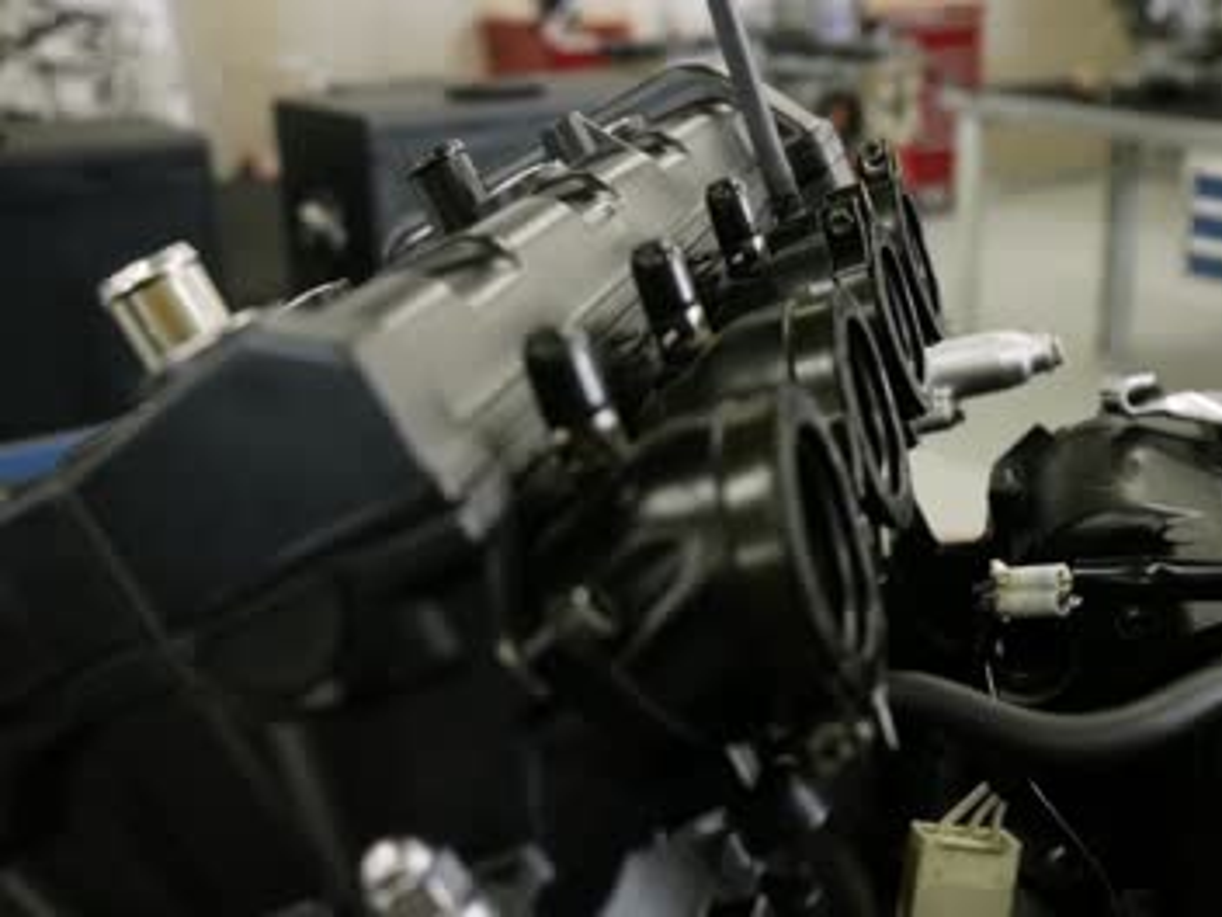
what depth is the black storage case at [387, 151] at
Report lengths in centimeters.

~460.7 centimeters

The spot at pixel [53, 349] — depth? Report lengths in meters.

~4.640 meters

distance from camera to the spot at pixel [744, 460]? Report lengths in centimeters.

~237.4 centimeters

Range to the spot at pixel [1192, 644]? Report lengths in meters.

~2.676 meters

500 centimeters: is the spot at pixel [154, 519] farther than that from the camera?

no

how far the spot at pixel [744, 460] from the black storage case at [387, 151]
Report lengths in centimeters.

~245.3 centimeters

